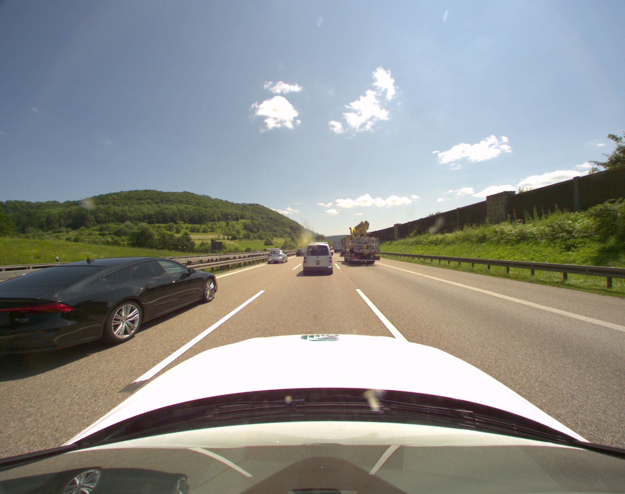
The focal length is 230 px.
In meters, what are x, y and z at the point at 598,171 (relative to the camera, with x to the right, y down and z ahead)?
(19.79, -5.13, 16.42)

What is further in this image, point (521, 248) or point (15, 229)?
point (15, 229)

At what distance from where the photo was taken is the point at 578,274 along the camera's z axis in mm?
8697

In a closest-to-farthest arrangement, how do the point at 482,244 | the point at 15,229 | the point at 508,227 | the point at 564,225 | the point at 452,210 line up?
the point at 564,225, the point at 508,227, the point at 482,244, the point at 452,210, the point at 15,229

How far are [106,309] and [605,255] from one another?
55.3 ft

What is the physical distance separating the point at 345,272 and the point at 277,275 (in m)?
4.06

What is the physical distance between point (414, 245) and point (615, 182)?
20.9m

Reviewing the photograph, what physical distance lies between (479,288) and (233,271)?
14.1 meters

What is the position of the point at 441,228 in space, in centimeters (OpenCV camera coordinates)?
(1656, -224, 3119)

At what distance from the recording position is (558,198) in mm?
16104

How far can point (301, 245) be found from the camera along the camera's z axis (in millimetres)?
77552

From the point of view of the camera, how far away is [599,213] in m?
10.3

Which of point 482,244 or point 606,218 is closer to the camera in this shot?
point 606,218

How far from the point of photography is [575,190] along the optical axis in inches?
594

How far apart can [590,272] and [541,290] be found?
1646mm

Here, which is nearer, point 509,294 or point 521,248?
point 509,294

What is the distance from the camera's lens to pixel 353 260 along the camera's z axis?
2162 centimetres

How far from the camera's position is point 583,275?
8.37 m

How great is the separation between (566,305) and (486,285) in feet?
9.79

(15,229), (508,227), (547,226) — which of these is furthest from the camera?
(15,229)

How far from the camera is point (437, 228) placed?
1277 inches

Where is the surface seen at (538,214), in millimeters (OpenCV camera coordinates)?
(16681, -2331, 17637)

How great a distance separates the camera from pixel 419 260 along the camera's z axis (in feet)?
69.9
